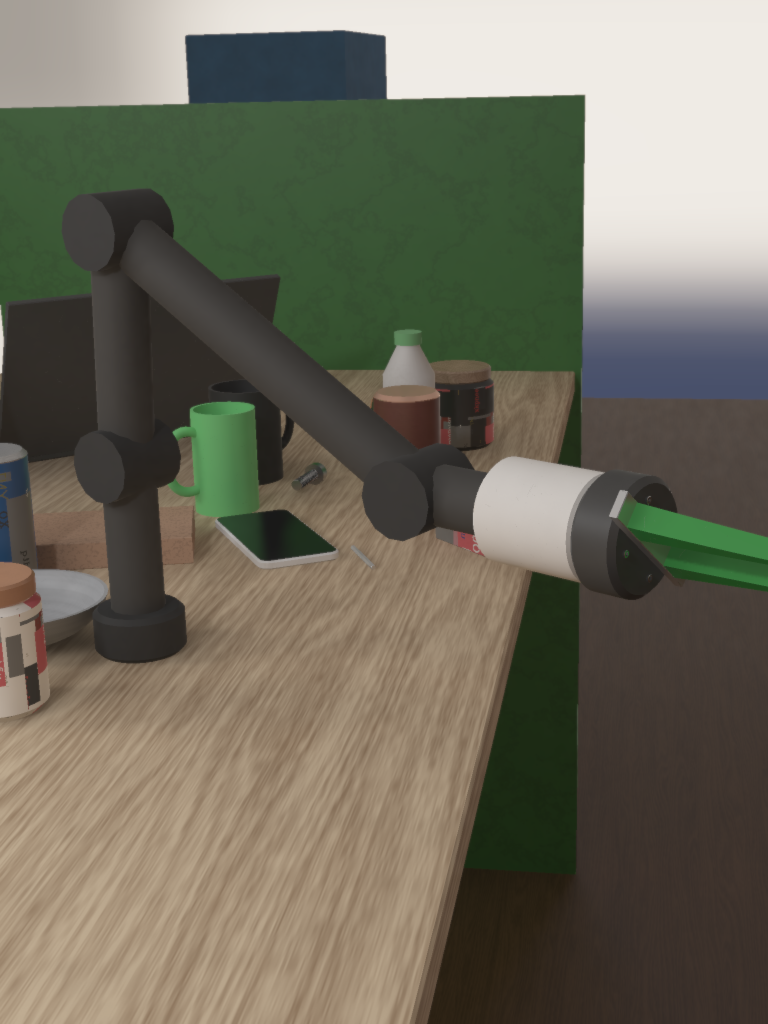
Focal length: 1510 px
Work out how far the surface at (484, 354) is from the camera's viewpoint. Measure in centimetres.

222cm.

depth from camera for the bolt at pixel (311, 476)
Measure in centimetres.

160cm.

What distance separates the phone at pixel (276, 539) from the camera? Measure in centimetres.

141cm.

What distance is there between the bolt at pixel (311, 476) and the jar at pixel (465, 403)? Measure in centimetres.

23cm.

